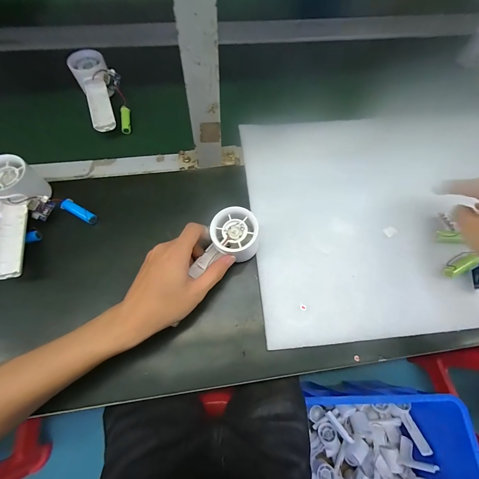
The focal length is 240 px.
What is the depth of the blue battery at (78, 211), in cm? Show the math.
Edges: (61, 201), (96, 221)
Real size ≈ 5.6 cm
Size in pixels = √((96 - 61)² + (221 - 201)²) = 40 px
Distance from the camera = focal length × real size / size in pixels = 240 × 5.6 / 40 = 33.6 cm
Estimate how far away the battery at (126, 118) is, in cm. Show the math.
Edges: (125, 105), (126, 134)
Real size ≈ 5.1 cm
Size in pixels = √((126 - 125)² + (134 - 105)²) = 29 px
Distance from the camera = focal length × real size / size in pixels = 240 × 5.1 / 29 = 42.2 cm
